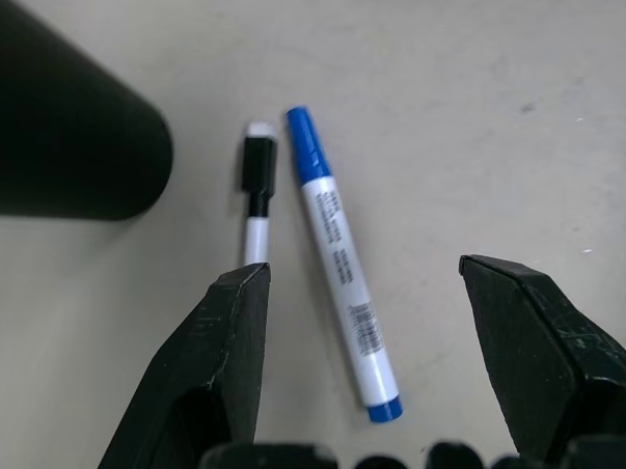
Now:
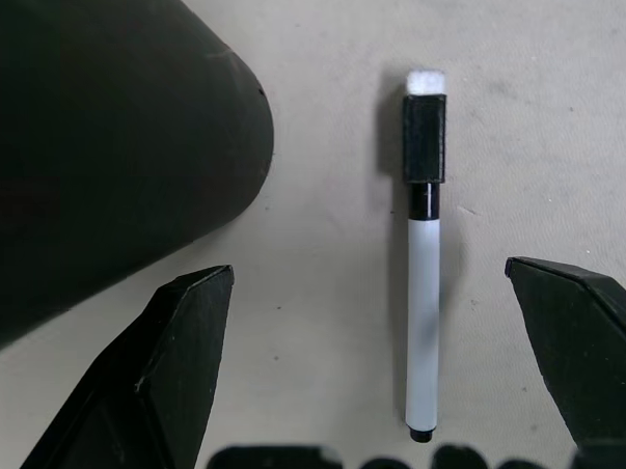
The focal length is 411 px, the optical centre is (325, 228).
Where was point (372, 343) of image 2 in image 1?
hidden
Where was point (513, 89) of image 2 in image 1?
[324, 138]
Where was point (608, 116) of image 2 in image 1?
[385, 159]
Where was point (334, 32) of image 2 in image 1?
[218, 97]
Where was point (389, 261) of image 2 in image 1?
[240, 250]
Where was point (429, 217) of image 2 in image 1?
[260, 216]
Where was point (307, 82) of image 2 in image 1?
[198, 126]
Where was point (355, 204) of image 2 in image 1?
[221, 208]
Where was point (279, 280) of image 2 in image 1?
[165, 259]
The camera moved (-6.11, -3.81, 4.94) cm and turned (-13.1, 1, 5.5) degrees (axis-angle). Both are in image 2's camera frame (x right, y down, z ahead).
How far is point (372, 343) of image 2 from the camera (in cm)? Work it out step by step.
Match in image 1: hidden, so can't triangulate
Depth by eye ≈ 13.4 cm
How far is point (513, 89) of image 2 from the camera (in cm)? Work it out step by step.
Match in image 1: (324, 138)
Lens distortion: small
Without the rotation = (324, 138) rotated by (13.1, -1, -5.5) degrees = (302, 33)
Disparity in x = 302 - 513 = -211 px
Pixels from centre = 302 - 325 = -23 px
Depth = (focal length · move right - pixels from centre · move ahead) / disparity = (411 · (-6.11) - (-23) · 4.94) / (-211) = (-2511.21 - (-113.62)) / (-211) = -2397.59 / (-211) = 11.4 cm
